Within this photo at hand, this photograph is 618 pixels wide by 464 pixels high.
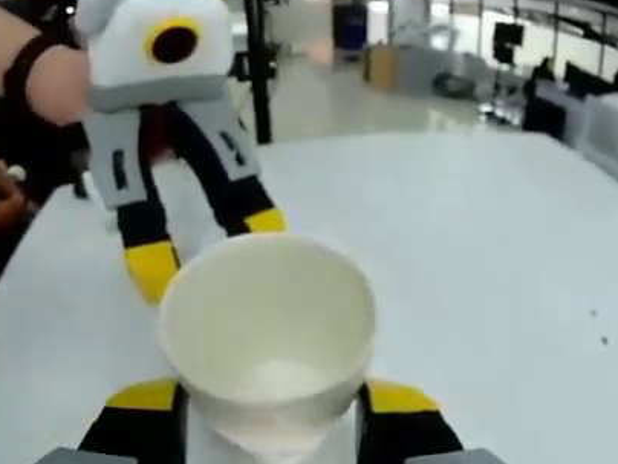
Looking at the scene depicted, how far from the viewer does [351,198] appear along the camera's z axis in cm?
37.9

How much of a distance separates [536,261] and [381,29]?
5.419m

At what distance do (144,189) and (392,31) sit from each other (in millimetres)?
5548

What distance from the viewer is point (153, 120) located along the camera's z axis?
17.9cm

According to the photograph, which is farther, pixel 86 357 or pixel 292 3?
pixel 292 3

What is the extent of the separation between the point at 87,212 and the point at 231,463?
14.35 inches

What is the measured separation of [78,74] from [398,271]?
0.287m

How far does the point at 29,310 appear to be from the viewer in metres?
0.212

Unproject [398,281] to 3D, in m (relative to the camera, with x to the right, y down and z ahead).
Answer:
(0.076, 0.041, 0.266)

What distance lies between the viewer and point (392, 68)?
446.0cm

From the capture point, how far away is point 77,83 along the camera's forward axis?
0.489ft

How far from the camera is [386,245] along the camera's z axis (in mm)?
305

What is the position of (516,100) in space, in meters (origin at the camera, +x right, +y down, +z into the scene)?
(3.129, -1.931, 3.815)

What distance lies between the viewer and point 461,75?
13.974 feet

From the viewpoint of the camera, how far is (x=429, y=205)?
1.213ft

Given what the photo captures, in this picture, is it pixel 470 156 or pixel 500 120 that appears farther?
pixel 500 120

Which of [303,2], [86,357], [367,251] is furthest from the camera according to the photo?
[303,2]

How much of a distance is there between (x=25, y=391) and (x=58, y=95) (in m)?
0.214

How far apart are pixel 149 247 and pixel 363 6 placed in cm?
569.0

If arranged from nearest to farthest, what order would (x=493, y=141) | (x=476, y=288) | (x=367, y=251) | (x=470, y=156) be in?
(x=476, y=288) < (x=367, y=251) < (x=470, y=156) < (x=493, y=141)

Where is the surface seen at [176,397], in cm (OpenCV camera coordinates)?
(-3.9, 5.1, 8.5)

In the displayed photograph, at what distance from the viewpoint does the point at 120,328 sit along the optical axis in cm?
21.1

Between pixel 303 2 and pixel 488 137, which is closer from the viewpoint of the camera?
pixel 488 137
